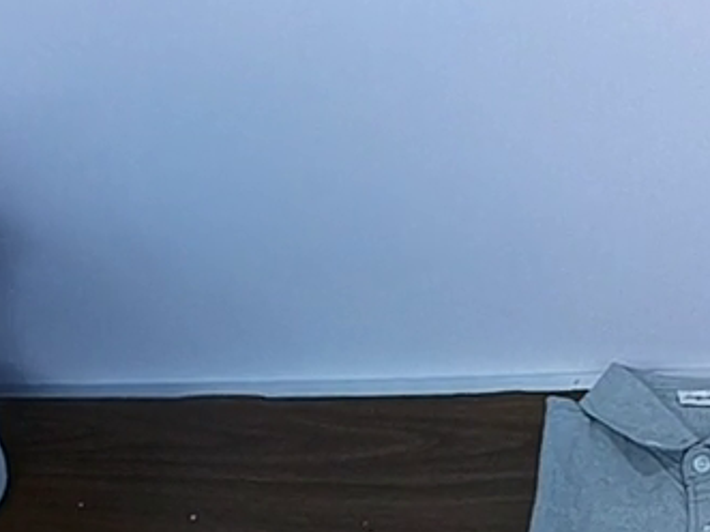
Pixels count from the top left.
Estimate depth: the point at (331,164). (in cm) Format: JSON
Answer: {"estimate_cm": 53.3}
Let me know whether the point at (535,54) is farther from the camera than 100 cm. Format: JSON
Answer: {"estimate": false}
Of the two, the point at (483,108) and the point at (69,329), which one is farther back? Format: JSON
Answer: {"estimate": "point at (69,329)"}
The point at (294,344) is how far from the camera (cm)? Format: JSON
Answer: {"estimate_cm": 63.6}
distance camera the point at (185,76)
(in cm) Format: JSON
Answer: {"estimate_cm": 51.3}
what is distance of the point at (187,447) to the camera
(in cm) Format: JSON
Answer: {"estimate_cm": 59.6}
